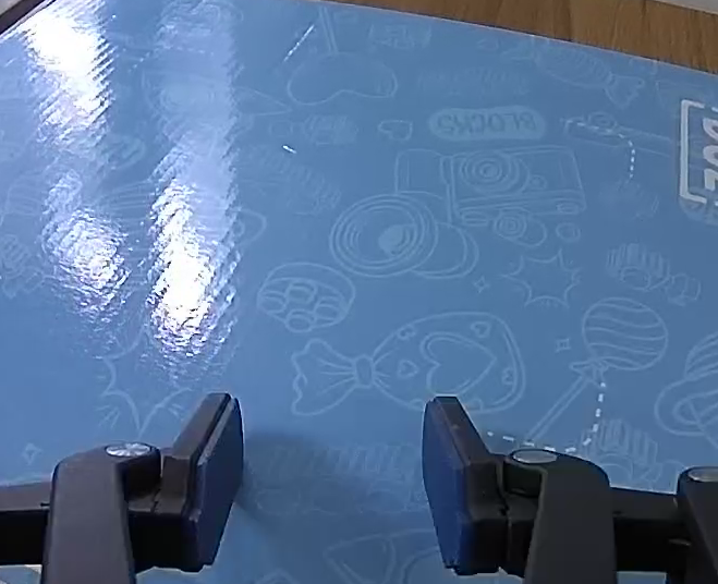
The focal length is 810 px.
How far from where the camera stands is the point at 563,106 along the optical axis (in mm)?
282

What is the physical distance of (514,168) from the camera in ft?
0.84

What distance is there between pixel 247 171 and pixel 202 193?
1.7cm

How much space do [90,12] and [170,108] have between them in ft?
0.32

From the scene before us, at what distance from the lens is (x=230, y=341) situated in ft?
0.68

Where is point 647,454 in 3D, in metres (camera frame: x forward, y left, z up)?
(0.182, -0.069, -0.040)

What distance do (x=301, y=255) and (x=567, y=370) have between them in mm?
80

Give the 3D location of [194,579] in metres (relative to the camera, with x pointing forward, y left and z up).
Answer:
(0.161, 0.034, -0.061)

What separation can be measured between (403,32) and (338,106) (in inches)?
2.39

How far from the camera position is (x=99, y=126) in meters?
0.27

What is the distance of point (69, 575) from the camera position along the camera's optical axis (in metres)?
0.07

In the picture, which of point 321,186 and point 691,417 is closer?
point 691,417

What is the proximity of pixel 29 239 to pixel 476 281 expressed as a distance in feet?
0.44

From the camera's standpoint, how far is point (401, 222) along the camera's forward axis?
23.7 cm

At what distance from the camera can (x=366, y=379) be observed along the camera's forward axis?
7.79 inches

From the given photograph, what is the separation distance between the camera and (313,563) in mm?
165

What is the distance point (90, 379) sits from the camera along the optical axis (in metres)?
0.20

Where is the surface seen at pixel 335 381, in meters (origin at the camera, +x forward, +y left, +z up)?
(0.198, 0.006, -0.022)

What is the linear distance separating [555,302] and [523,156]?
0.212 feet
